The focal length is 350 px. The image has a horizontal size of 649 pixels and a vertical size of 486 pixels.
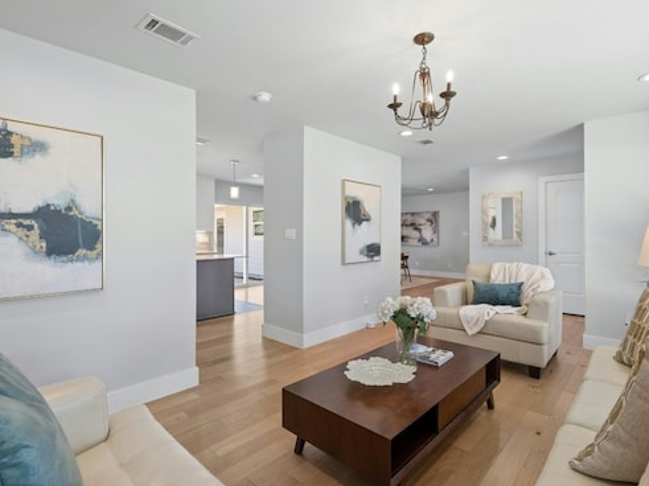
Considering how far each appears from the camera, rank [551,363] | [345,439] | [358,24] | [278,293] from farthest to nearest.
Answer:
[278,293] > [551,363] > [358,24] > [345,439]

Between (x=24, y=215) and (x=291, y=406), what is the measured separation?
1.90 meters

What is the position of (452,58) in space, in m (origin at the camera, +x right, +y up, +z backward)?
(0.86, 1.23, -2.31)

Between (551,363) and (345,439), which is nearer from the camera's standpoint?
(345,439)

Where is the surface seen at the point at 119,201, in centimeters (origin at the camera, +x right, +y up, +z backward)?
(-144, 29, -246)

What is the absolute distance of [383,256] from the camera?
4.92m

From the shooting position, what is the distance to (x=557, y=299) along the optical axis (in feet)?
10.5

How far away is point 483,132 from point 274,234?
271cm

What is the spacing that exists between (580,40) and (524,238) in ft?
13.8

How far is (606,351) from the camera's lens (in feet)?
7.29

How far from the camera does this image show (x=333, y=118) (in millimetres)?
3526

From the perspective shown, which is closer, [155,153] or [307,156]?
[155,153]

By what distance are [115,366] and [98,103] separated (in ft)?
5.95

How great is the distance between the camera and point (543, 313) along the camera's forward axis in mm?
2994

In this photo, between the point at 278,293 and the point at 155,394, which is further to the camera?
the point at 278,293

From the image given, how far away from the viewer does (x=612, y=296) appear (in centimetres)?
354

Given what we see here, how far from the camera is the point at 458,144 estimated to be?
4543 mm

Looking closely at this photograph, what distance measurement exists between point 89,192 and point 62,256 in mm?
443

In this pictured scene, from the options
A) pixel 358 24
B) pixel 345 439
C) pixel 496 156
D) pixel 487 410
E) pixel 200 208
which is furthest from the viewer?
pixel 200 208

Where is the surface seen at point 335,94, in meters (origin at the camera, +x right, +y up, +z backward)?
(0.09, 1.26, -2.94)

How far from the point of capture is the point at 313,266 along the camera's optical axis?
3.92 m

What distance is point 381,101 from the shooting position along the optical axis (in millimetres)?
3055

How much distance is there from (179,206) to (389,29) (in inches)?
77.0
